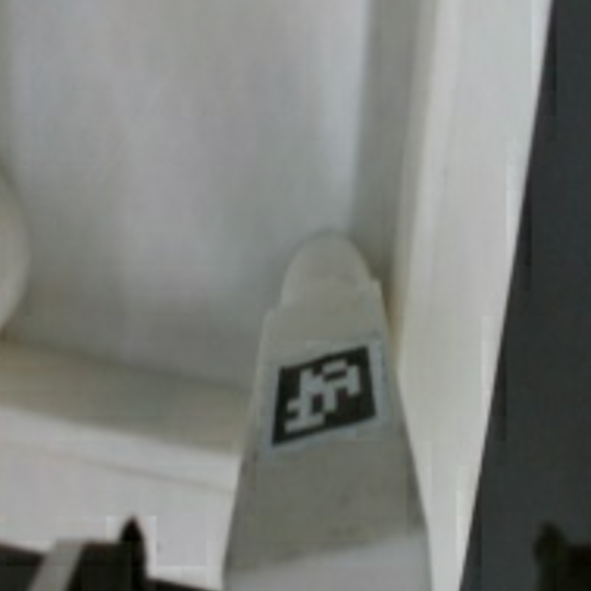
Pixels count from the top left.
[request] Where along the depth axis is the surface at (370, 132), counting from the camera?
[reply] About 6.0 in
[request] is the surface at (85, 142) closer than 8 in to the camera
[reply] Yep
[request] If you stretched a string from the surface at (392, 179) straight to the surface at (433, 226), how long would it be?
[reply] About 1.0 in
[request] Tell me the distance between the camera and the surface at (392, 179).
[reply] About 6.0 in
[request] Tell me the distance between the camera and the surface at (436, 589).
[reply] About 5.9 in
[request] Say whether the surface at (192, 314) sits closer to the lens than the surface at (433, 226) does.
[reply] Nope
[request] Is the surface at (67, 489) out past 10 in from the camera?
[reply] Nope
